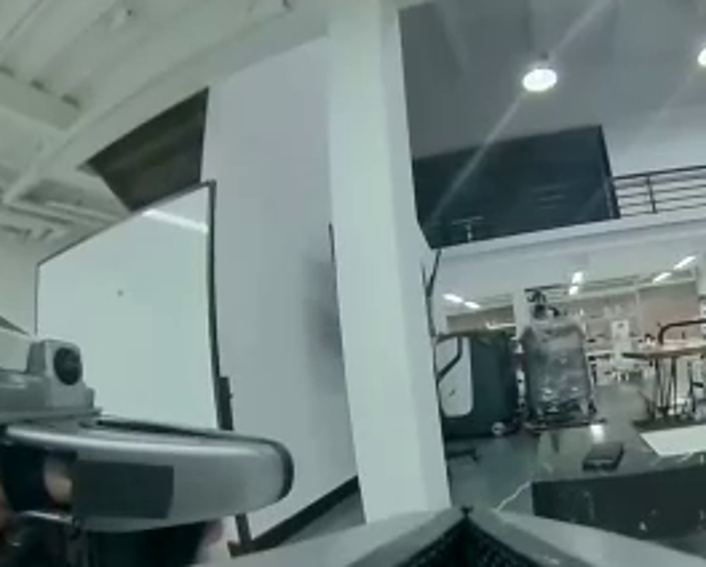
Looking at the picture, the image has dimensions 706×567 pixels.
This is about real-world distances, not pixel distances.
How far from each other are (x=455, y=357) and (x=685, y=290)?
4.70 m

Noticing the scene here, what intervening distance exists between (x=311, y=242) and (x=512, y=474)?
2033 millimetres

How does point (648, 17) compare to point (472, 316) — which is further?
point (472, 316)

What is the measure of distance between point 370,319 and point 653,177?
6888 millimetres

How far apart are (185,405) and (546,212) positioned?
6645 mm

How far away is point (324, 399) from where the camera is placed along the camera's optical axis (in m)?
2.53

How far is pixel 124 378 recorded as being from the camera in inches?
53.60

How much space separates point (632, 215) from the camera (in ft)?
18.54

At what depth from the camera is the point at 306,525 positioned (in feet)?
6.81

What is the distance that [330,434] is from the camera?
8.227 ft

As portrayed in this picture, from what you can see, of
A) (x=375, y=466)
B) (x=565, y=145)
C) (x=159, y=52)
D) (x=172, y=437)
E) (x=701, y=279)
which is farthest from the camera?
(x=565, y=145)

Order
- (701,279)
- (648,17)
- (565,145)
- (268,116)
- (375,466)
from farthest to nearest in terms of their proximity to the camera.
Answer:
1. (565,145)
2. (701,279)
3. (648,17)
4. (268,116)
5. (375,466)

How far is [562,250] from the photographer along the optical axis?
6.20 metres

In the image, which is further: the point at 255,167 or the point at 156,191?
the point at 156,191

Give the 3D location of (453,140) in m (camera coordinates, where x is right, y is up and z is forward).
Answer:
(1.809, 2.767, 7.342)

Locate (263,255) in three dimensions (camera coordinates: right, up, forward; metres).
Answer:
(-0.487, 0.152, 2.257)

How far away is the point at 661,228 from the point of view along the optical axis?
5399mm

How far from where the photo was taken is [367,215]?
1.30 m

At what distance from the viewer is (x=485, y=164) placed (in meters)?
7.03

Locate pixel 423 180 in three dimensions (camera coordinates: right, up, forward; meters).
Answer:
(1.296, 1.987, 7.563)

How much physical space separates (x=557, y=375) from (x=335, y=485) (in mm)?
2154

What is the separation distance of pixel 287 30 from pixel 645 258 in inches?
252.73

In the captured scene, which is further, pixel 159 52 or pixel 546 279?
pixel 546 279
